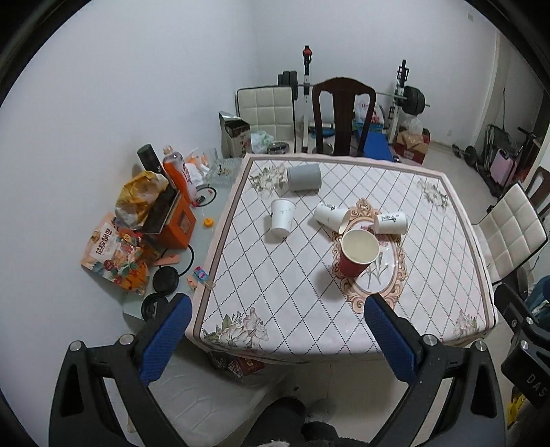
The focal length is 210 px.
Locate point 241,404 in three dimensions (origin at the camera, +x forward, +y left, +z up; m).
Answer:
(0.481, 0.104, -0.521)

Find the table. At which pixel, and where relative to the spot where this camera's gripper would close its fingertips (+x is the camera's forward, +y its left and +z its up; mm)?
(282, 309), offset (336, -14, -142)

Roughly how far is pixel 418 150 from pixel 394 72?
36.11 inches

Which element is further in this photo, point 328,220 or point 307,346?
point 328,220

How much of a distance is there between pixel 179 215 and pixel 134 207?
144mm

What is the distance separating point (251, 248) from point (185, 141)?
0.60 m

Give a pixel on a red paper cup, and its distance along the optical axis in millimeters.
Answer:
[356,254], 428 millimeters

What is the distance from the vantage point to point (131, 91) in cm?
43.0

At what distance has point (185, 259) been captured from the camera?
57.2 centimetres

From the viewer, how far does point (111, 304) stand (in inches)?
17.78

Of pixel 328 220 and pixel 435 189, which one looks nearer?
pixel 328 220

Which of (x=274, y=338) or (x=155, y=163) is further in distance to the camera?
(x=155, y=163)

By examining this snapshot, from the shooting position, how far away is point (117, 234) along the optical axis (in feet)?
1.50

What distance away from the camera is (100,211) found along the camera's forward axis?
0.43 meters

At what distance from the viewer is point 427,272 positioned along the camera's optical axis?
0.47 meters

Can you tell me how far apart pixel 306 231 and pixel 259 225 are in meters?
0.14

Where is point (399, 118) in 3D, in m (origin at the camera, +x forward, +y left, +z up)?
(1.772, -1.357, 1.254)

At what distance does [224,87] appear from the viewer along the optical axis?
107.1 cm

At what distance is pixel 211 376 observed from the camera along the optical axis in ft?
1.83

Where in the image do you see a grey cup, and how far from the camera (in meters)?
(304, 177), 0.632 meters

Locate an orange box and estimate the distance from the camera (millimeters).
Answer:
[177, 225], 539 millimeters
